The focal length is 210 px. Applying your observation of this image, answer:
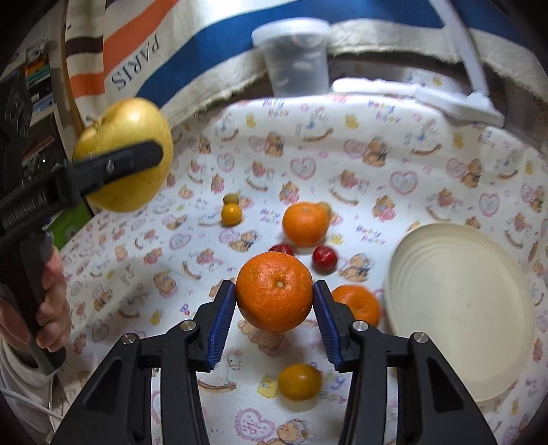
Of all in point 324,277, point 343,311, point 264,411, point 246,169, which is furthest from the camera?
point 246,169

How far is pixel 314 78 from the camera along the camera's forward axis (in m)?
0.207

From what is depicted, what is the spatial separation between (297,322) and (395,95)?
27.4 centimetres

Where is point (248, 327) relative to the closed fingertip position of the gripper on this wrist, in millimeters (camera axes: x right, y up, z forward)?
(-23, -45, 35)

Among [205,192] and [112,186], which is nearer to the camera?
[112,186]

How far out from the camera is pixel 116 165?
8.4 centimetres

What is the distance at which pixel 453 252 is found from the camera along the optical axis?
16.6 centimetres

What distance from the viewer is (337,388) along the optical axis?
113mm

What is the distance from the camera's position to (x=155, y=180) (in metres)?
0.123

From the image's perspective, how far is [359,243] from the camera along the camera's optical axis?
0.718 feet

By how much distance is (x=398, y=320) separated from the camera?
5.22 inches

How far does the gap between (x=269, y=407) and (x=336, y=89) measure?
33.6 cm

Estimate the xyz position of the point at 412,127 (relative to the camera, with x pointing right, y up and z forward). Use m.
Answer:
(0.151, 0.113, 0.172)

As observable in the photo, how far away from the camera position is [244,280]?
0.374 feet

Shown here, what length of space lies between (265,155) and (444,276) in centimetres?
26.6

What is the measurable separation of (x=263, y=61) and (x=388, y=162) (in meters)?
0.222

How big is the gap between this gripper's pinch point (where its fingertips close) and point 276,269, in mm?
22

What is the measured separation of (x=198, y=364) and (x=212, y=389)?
0.329ft

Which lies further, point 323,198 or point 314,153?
point 323,198

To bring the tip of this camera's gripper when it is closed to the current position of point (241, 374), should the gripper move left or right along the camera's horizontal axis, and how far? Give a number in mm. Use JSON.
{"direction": "left", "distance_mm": 26}

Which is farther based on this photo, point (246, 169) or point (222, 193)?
point (222, 193)

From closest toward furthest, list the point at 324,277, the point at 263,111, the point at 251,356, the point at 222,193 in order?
the point at 251,356
the point at 324,277
the point at 263,111
the point at 222,193

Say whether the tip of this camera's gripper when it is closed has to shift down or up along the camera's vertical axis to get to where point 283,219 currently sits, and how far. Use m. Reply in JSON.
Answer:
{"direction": "up", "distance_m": 0.049}

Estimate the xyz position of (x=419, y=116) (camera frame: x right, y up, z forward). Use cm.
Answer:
(15.6, 12.3, 16.2)

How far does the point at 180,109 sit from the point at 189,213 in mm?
167

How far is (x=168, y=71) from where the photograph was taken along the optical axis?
0.700 feet

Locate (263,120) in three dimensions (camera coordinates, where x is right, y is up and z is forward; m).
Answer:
(-0.014, 0.143, 0.246)
